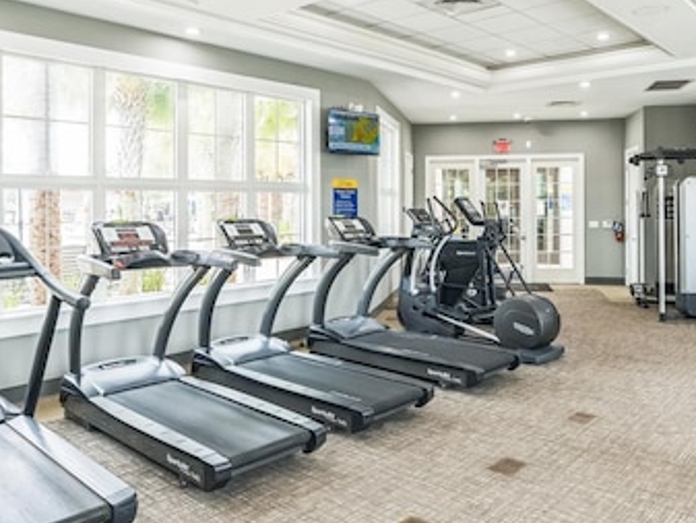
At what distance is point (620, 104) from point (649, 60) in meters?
2.60

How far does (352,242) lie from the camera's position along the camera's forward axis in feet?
18.1

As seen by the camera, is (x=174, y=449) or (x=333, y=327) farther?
(x=333, y=327)

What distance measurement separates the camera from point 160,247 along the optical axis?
4338 millimetres

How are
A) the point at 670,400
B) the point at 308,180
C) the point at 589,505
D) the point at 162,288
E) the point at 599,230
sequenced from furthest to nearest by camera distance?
the point at 599,230 → the point at 308,180 → the point at 162,288 → the point at 670,400 → the point at 589,505

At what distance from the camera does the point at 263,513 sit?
3.11 meters

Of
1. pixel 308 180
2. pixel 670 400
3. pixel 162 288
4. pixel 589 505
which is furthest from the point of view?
pixel 308 180

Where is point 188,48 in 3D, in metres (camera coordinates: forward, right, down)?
(5.53, -1.43, -1.94)

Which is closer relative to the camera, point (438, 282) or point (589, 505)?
point (589, 505)

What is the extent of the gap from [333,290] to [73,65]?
353 centimetres

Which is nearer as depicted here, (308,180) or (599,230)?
(308,180)

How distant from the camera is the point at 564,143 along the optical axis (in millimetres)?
10569

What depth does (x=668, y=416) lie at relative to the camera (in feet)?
14.2

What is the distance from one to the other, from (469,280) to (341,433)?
341 centimetres

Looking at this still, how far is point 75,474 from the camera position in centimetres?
305

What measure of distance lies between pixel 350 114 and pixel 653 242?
557 cm

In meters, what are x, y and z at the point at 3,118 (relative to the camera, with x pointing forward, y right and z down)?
(4.54, -2.49, -1.05)

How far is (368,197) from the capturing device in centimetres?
750

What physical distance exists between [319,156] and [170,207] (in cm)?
186

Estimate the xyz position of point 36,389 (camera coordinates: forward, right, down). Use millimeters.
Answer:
(3767, -1787, 716)

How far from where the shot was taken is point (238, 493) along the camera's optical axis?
131 inches

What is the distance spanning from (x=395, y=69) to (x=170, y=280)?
3.24m

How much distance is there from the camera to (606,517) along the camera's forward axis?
2988 millimetres
